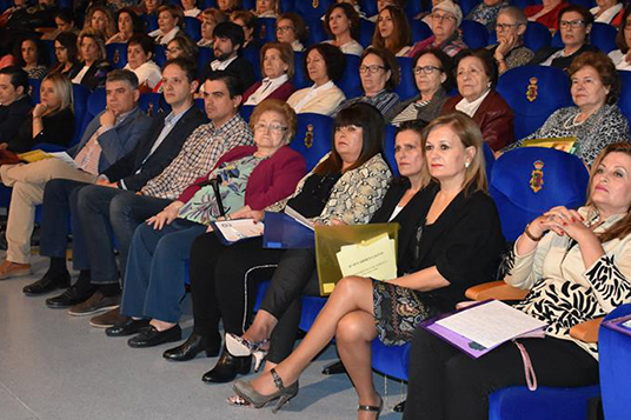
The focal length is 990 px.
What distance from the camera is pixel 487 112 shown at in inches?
162

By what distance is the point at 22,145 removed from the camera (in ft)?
18.8

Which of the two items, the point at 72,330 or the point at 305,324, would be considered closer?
the point at 305,324

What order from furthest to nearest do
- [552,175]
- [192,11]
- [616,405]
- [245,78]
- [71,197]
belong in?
[192,11]
[245,78]
[71,197]
[552,175]
[616,405]

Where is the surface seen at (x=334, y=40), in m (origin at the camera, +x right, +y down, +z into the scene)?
(0.12, -1.03, 6.04)

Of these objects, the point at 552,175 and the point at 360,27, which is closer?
the point at 552,175

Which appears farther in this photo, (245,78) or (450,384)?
(245,78)

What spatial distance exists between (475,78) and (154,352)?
1725 millimetres

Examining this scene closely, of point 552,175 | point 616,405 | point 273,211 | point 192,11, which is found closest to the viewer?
point 616,405

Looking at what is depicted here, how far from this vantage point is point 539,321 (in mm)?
2599

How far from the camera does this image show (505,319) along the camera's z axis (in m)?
2.59

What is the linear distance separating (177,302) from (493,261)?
1.44 metres

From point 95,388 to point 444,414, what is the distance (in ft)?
4.52

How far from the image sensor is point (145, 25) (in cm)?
776

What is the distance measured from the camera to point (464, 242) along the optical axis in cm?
298

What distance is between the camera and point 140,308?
4031mm

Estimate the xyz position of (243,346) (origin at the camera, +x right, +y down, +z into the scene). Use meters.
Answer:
(-0.25, 0.47, 3.41)

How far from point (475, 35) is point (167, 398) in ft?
10.5

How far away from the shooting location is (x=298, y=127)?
4.33 m

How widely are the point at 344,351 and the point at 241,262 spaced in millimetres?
734

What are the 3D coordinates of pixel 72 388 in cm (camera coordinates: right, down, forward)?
(-83, 61, 338)

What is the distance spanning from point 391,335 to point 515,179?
2.22 feet

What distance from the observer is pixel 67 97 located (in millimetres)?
5738
